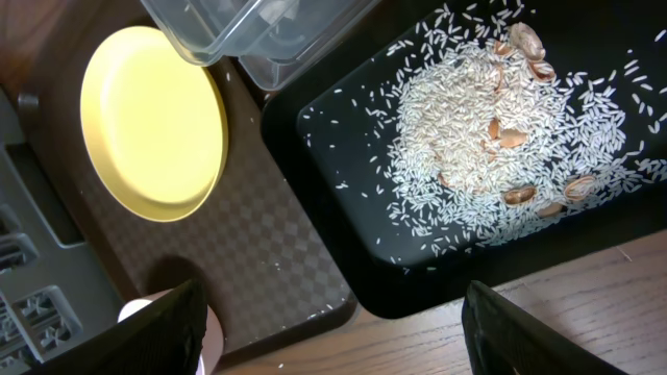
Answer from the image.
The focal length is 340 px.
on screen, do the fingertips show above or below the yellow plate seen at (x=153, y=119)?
below
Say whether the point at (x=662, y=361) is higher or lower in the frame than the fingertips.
lower
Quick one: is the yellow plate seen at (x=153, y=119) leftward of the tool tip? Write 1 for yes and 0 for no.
1
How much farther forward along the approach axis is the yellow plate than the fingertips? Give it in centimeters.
approx. 26 cm
